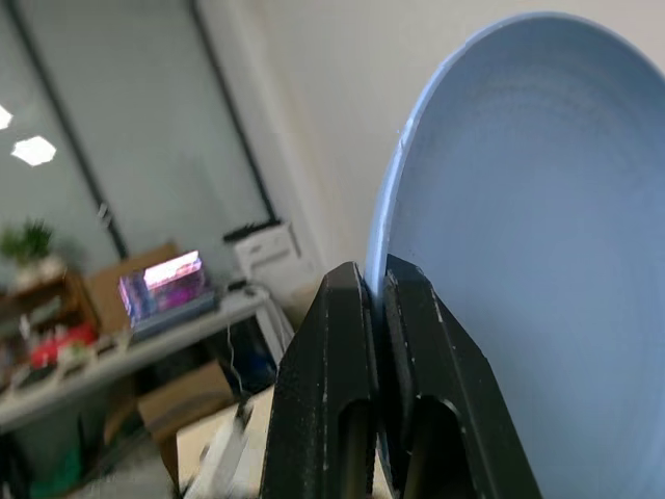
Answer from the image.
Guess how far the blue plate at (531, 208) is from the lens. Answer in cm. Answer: 14.3
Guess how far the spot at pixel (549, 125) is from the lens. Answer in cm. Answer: 14.7
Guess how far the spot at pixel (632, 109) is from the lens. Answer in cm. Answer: 15.8
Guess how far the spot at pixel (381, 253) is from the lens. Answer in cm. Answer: 8.3
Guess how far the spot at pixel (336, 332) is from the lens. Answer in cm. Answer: 6.8
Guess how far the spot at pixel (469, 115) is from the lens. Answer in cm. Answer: 12.4
